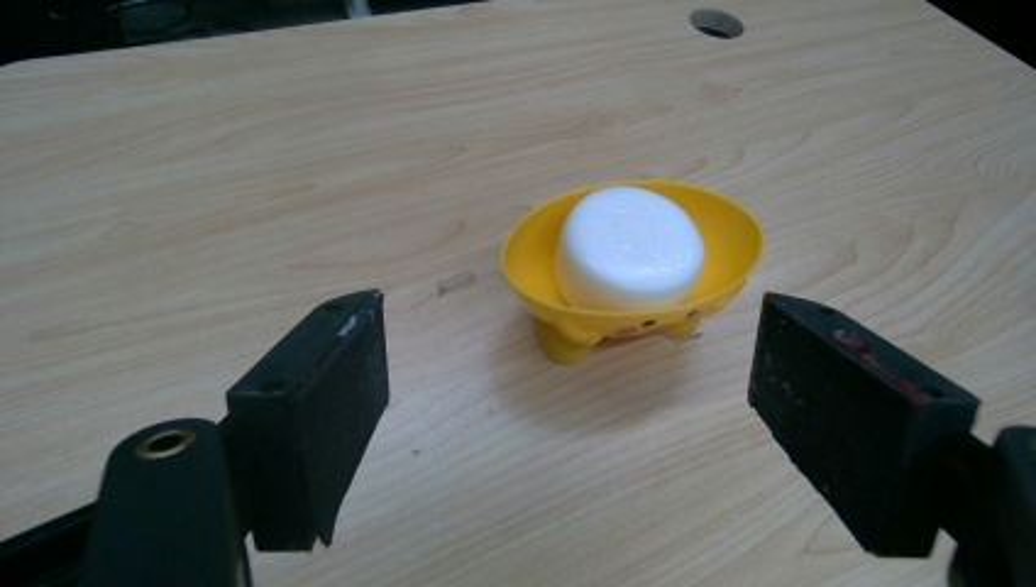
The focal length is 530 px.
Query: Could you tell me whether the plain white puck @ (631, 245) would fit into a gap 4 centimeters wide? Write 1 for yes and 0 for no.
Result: 0
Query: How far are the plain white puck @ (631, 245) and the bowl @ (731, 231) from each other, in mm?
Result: Roughly 64 millimeters.
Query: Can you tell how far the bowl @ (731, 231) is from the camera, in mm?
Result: Roughly 260 millimeters.
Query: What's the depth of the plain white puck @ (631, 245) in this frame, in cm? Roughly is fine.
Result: Roughly 23 centimeters.
